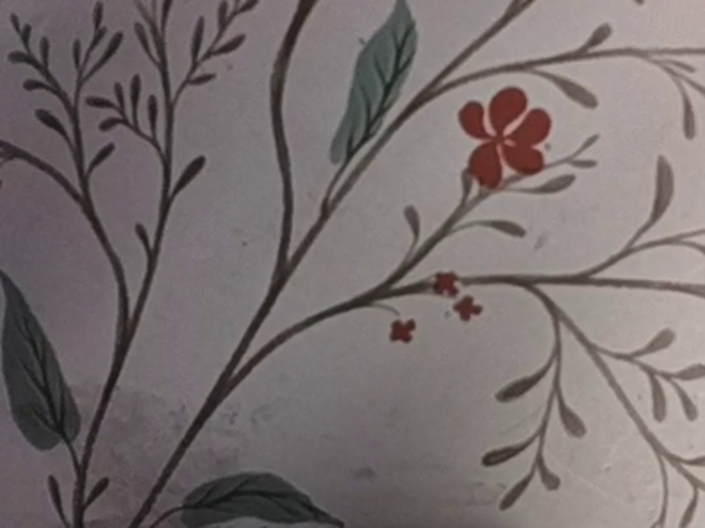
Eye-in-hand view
spatial distance pixel (580, 477) to pixel (559, 186) (inches) = 1.9
pixel (402, 336) depth (inches) = 3.6
pixel (559, 186) z distance from camera (inches) = 3.6
Euclidean distance pixel (450, 298) to pixel (431, 519) (inches) = 1.4
sensor-to-pixel (450, 298) distance (inches) = 3.6
range pixel (402, 336) to pixel (109, 366) (inches) = 1.9
pixel (431, 519) depth estimate (inches) = 3.7
